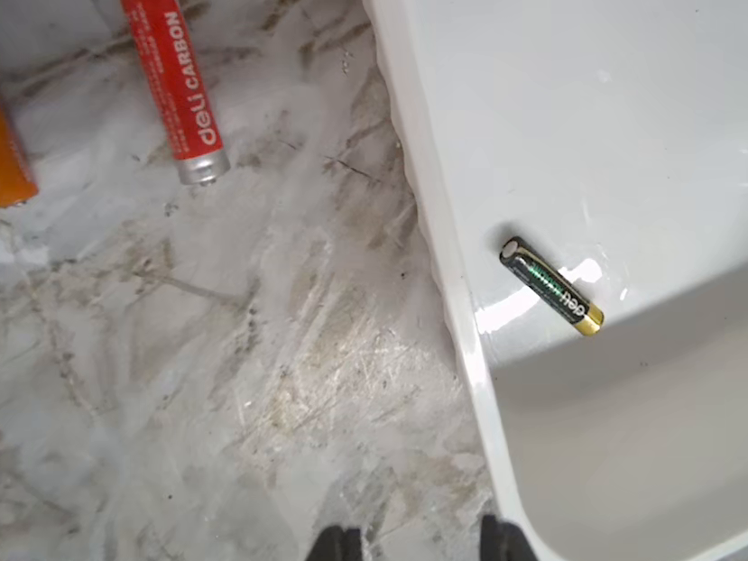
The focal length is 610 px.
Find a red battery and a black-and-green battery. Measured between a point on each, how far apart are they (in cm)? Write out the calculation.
Red battery: pixel (150, 3), depth ≈ 15.0 cm
Black-and-green battery: pixel (522, 262), depth ≈ 19.9 cm
Gap in the image plane ≈ 11.9 cm
Depth gap = 19.9 − 15.0 = 4.9 cm
Distance = √(gap in the image plane² + depth gap²) = √(11.9² + 4.9²) = 12.9 cm
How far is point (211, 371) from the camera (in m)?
0.189
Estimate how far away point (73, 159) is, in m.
0.165
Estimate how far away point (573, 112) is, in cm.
19.9
